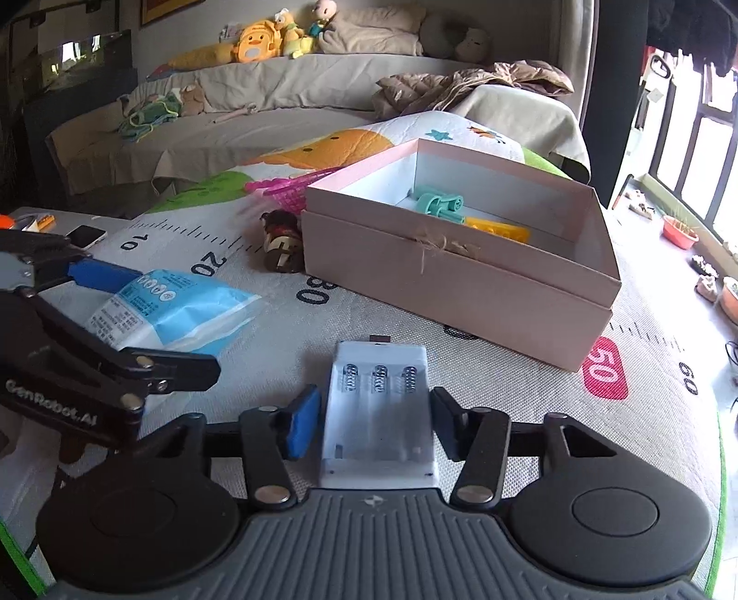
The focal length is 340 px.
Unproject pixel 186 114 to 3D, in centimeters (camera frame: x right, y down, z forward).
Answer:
(-99.7, -104.9, 141.6)

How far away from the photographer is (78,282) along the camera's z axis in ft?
0.500

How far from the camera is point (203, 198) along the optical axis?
0.352 metres

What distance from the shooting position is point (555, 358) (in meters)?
0.186

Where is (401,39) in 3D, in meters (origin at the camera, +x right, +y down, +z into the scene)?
(0.120, -1.155, 1.126)

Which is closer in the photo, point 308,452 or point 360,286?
point 308,452

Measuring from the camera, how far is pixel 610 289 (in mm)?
148

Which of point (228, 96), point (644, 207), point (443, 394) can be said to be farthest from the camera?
point (644, 207)

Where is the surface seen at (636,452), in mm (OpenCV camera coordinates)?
(151, 81, 141)

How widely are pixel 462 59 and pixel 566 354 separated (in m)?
1.474

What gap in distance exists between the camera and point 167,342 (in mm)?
144

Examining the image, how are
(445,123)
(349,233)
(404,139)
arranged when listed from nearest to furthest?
(349,233)
(404,139)
(445,123)

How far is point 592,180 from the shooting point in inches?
43.42

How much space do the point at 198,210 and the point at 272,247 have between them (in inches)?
6.22

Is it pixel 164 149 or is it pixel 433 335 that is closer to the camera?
pixel 433 335

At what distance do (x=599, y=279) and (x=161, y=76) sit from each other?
2428mm

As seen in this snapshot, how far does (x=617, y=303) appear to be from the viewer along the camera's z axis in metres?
0.244

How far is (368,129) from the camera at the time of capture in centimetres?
54.8

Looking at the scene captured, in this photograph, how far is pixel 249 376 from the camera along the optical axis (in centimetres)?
17.9

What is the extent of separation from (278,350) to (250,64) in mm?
1789

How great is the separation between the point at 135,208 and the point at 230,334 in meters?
1.524

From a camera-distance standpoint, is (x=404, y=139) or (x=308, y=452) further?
(x=404, y=139)

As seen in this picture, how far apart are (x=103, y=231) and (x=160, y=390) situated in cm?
67.1
